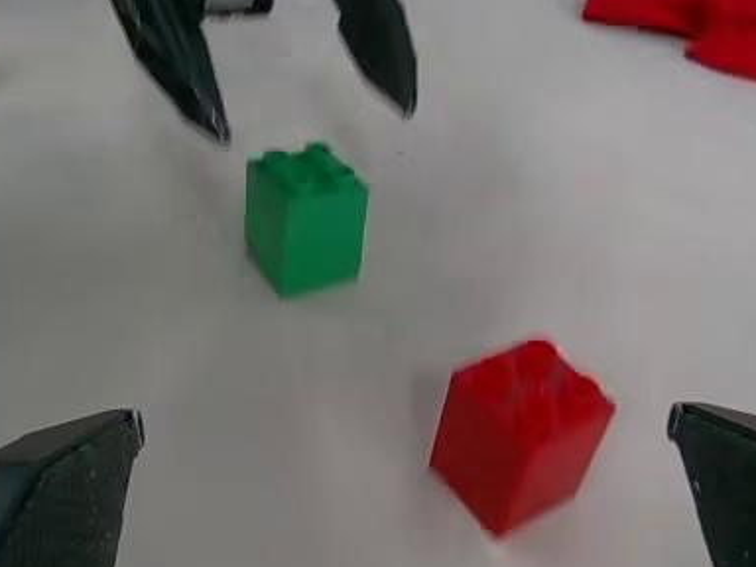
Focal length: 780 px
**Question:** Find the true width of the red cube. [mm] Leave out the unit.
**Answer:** 48

